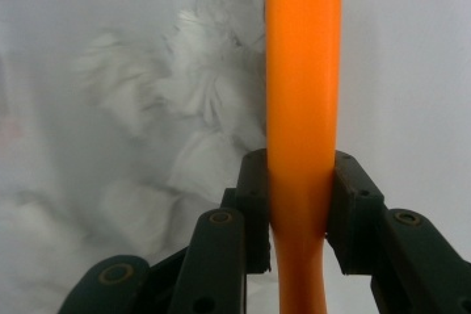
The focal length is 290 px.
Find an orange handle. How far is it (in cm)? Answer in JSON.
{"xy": [303, 21], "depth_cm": 7.7}
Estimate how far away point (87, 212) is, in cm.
14.5
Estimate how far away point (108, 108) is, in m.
0.14
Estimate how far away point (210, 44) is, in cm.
14.6
